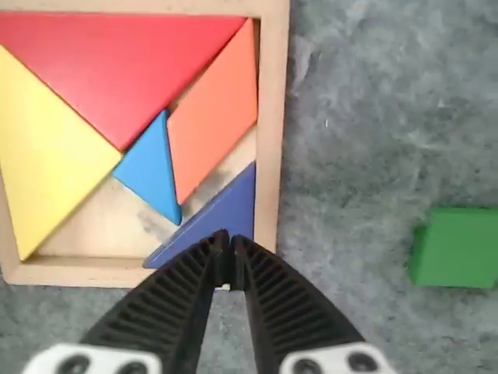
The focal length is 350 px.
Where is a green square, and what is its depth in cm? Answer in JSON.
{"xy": [455, 246], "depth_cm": 15.6}
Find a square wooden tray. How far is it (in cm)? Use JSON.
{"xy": [272, 118], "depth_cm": 14.2}
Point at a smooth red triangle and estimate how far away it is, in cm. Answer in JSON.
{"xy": [117, 55], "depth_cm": 13.5}
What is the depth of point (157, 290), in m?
0.095
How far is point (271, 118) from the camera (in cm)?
14.2
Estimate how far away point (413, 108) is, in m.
0.145
